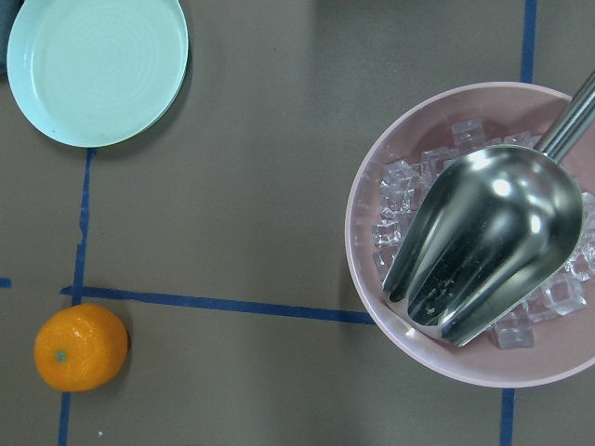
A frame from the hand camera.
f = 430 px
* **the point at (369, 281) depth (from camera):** 31.3 centimeters
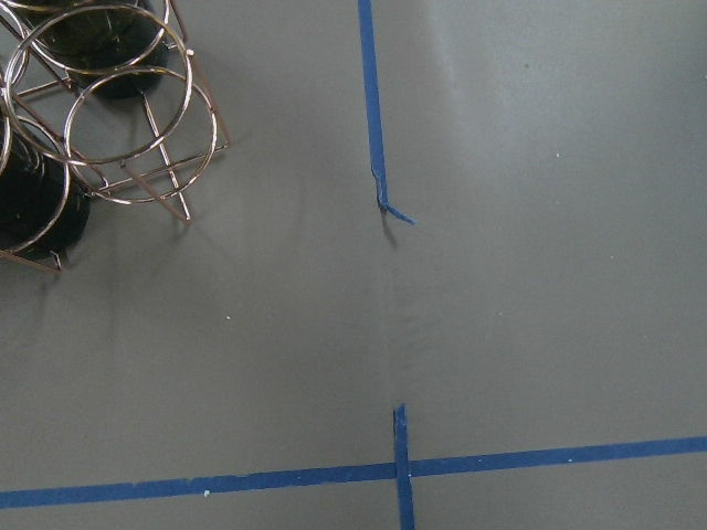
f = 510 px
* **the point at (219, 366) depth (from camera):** 33.5 centimeters
